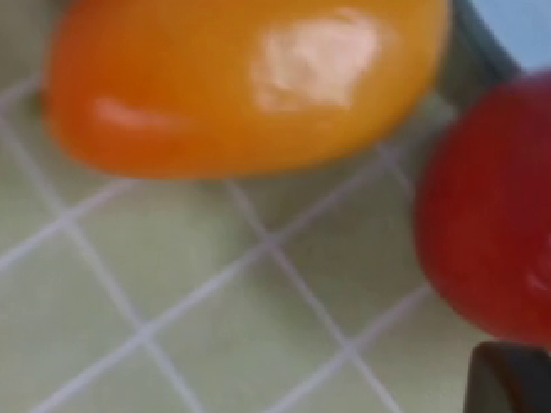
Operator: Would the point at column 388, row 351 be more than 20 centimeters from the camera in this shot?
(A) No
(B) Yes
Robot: (B)
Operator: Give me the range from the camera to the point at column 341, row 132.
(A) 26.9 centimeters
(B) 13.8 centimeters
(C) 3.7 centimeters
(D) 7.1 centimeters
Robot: (A)
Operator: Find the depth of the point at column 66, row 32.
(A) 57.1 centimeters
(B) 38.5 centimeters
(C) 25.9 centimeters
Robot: (C)
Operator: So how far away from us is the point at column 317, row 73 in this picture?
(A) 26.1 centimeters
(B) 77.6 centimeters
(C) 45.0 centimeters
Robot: (A)
